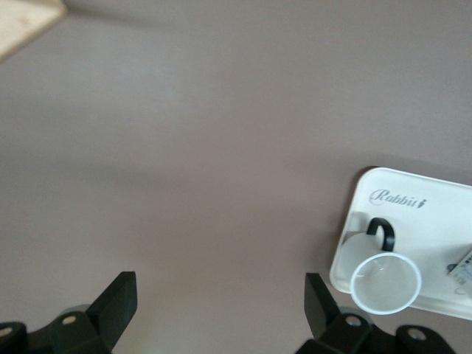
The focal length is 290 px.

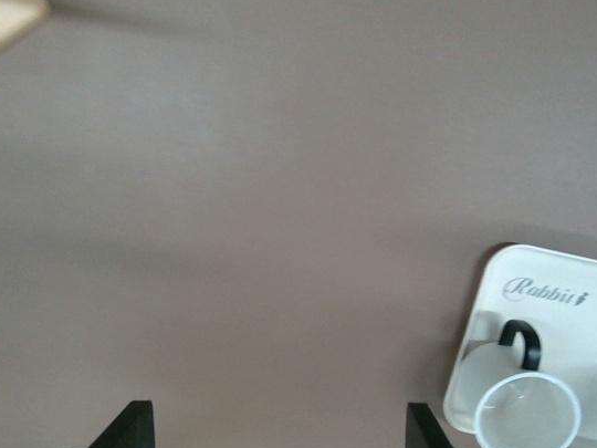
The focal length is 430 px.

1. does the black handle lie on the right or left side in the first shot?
right
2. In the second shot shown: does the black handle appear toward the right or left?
right
